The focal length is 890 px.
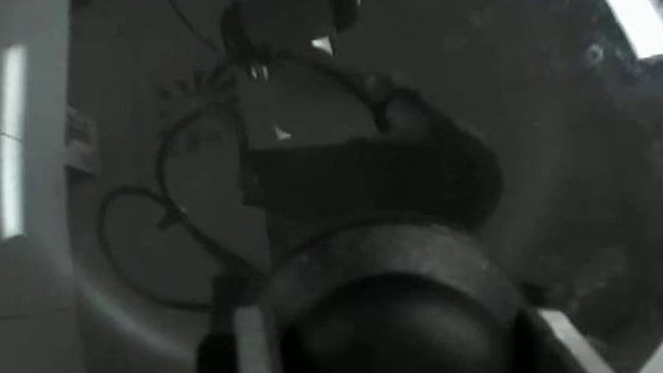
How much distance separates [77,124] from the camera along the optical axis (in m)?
0.218

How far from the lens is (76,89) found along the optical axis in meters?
0.218

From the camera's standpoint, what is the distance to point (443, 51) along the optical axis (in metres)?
0.218

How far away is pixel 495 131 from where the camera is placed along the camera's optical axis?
0.221 metres

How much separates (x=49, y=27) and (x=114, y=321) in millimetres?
75

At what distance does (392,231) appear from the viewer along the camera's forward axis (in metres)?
0.167

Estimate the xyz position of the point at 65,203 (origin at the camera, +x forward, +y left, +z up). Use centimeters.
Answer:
(22.0, 6.7, -0.4)

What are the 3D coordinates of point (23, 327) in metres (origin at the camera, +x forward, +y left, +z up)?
(0.223, 0.080, -0.037)

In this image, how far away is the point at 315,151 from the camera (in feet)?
0.729

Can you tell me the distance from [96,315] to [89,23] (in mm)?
73

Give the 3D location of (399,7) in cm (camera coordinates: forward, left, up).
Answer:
(21.7, -1.5, 4.1)

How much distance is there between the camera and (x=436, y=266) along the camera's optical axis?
161mm

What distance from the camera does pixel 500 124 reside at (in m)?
0.221

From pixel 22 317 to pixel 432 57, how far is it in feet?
0.399

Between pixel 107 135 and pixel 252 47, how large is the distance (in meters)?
0.042

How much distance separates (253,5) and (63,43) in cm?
4.7

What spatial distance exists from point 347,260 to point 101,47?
3.70 inches

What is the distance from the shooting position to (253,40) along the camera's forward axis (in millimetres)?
218
